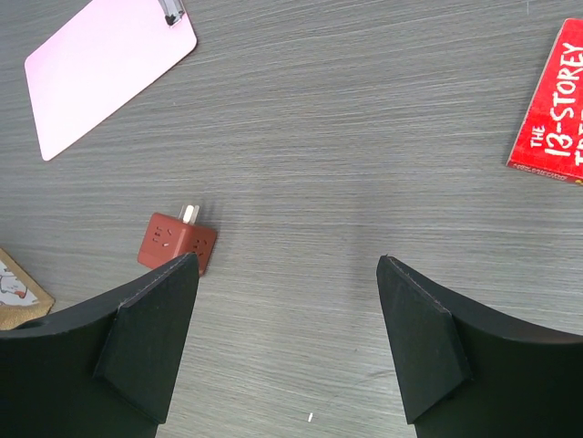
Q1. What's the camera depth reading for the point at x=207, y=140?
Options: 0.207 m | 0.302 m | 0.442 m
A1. 0.442 m

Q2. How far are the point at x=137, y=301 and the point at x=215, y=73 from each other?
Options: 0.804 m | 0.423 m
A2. 0.423 m

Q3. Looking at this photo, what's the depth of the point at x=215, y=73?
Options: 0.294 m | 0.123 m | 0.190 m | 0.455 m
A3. 0.455 m

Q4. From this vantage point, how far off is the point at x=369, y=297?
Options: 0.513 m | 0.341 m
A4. 0.341 m

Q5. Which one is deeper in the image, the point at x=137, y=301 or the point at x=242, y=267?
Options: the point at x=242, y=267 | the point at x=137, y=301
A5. the point at x=242, y=267

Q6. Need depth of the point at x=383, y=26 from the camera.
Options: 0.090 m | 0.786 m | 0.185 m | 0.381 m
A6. 0.381 m

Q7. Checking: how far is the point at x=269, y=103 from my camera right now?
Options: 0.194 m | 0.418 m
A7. 0.418 m

